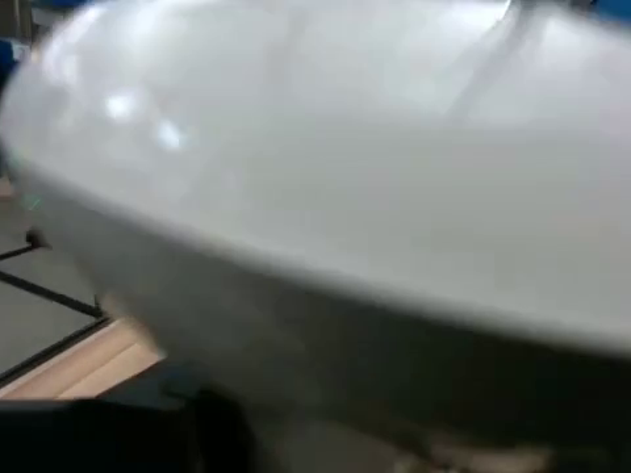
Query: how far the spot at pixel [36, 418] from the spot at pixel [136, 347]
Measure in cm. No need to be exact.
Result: 48 cm
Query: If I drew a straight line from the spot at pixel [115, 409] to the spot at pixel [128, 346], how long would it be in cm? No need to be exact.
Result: 49 cm
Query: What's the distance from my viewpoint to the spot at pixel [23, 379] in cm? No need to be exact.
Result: 41 cm
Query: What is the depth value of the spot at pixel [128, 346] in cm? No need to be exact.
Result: 48 cm
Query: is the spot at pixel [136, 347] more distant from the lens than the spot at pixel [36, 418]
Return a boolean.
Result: true
